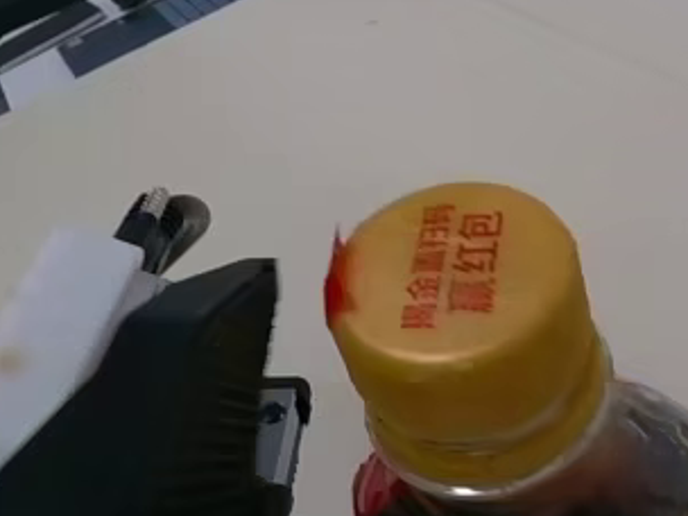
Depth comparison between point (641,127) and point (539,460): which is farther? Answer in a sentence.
The farther one is point (641,127).
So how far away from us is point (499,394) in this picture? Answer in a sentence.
The camera is 8.7 centimeters from point (499,394).
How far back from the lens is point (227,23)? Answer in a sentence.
It's 64.2 centimeters away.
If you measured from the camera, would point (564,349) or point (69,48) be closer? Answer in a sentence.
That would be point (564,349).
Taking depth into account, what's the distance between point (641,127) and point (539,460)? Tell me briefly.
32.1 centimeters or so.
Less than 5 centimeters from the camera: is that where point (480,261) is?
No.
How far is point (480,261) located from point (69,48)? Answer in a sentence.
I get 99.0 centimeters.
